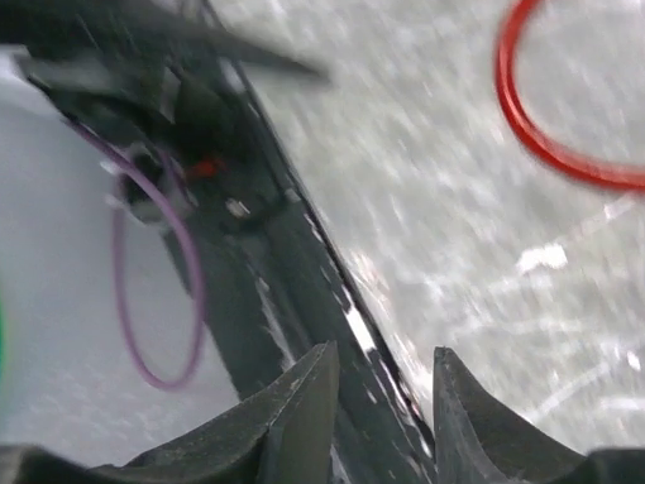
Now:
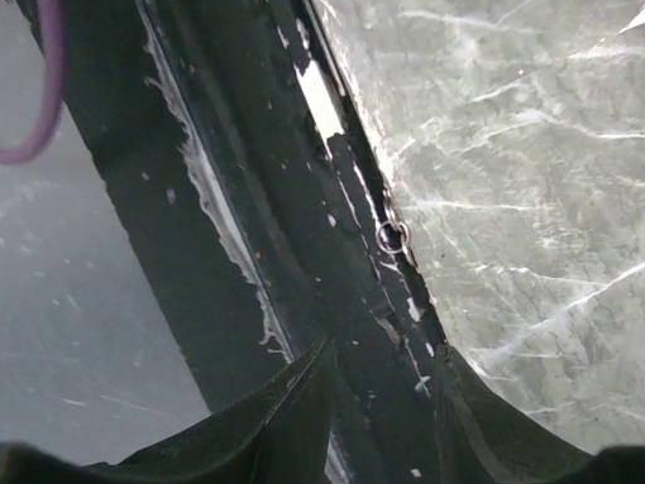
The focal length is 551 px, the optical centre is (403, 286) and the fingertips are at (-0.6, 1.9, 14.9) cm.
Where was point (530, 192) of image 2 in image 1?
[483, 366]
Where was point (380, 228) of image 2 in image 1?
[400, 399]
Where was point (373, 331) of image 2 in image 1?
[402, 464]
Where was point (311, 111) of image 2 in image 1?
[354, 334]
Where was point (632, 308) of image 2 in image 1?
[556, 427]
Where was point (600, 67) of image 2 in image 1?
[508, 295]
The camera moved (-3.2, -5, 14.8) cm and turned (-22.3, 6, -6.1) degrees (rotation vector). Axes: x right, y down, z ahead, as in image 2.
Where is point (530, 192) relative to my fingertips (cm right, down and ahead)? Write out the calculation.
Match in image 1: (483, 366)
Lens distortion: small
With the camera's turn undone = (483, 366) rotated by (22.3, -6, 6.1) degrees = (428, 154)
Shift in x = 428 − 530 = -102 px
Pixels from centre = 428 − 403 = 25 px
Depth = (focal length × move right − pixels from centre × move ahead) ÷ shift = (551 × (-3.2) − 25 × 14.8) ÷ (-102) = (-1763.2 − 370) ÷ (-102) = -2133.2 ÷ (-102) = 20.9 cm
Right of the camera = (x − centre x) × depth ÷ focal length = (530 − 403) × 20.9 ÷ 551 = 4.8 cm
Down from the camera = (y − centre y) × depth ÷ focal length = (192 − 286) × 20.9 ÷ 551 = -3.6 cm
Offset = (right, down, depth) − fingertips = (4.8, -3.6, 20.9) − (-0.6, 1.9, 14.9) = (5.4, -5.5, 6.0) cm
Between the fingers? no
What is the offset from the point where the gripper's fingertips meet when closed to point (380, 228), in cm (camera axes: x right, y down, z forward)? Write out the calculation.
Match in image 1: (400, 399)
Lens distortion: small
With the camera's turn undone = (400, 399) rotated by (22.3, -6, 6.1) degrees = (341, 178)
Shift in y = 178 − 228 = -50 px
Pixels from centre = 178 − 286 = -108 px
Depth = (focal length × move down − pixels from centre × move ahead) ÷ shift = (551 × (-5) − (-108) × 14.8) ÷ (-50) = (-2755 − (-1598.4)) ÷ (-50) = -1156.6 ÷ (-50) = 23.1 cm
Right of the camera = (x − centre x) × depth ÷ focal length = (380 − 403) × 23.1 ÷ 551 = -1.0 cm
Down from the camera = (y − centre y) × depth ÷ focal length = (228 − 286) × 23.1 ÷ 551 = -2.4 cm
Offset = (right, down, depth) − fingertips = (-1.0, -2.4, 23.1) − (-0.6, 1.9, 14.9) = (-0.4, -4.3, 8.2) cm
Between the fingers? no
